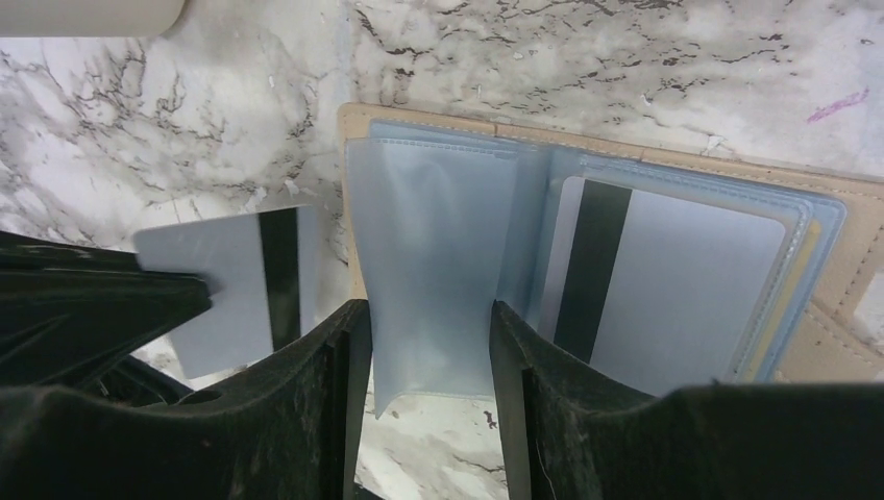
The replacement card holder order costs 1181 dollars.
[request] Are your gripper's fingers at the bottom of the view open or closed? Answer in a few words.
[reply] They are open.
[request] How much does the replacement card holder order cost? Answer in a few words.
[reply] 1181 dollars
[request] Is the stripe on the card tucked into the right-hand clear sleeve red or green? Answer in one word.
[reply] Neither
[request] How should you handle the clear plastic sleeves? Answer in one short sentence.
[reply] Grip them gently by the edge so the thin plastic doesn't tear or crease.
